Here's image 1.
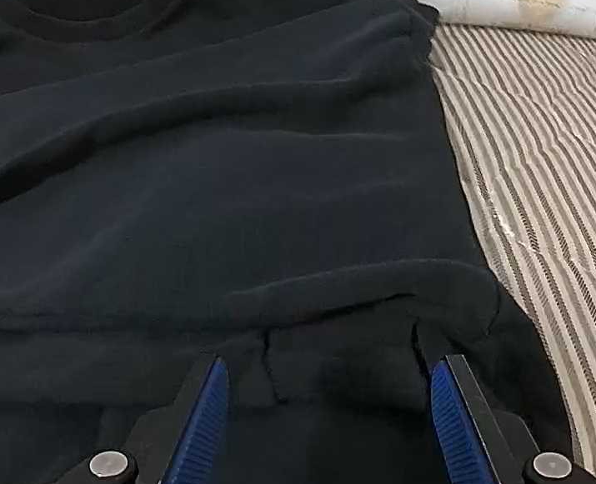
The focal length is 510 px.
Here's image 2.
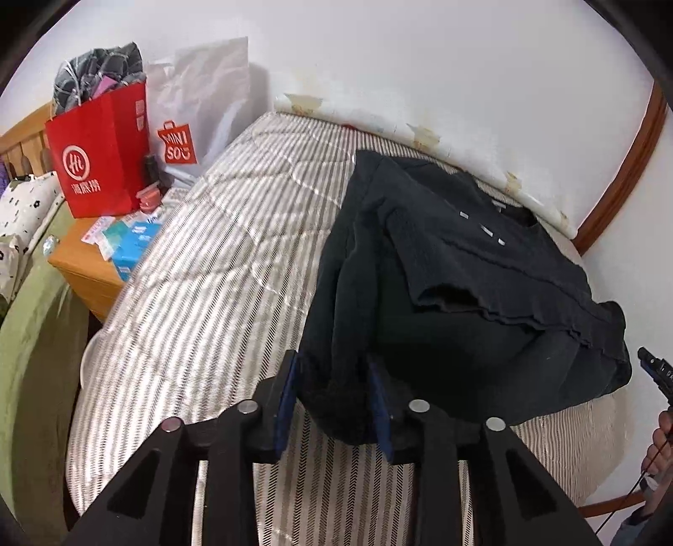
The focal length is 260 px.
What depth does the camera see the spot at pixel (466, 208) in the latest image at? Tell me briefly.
Approximately 33.6 centimetres.
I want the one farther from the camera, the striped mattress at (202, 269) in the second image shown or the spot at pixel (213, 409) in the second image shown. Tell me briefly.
The striped mattress at (202, 269) in the second image shown, by depth.
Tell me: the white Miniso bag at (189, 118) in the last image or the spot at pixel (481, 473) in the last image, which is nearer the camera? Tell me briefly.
the spot at pixel (481, 473) in the last image
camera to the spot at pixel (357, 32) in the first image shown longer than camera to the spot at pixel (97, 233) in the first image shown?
Yes.
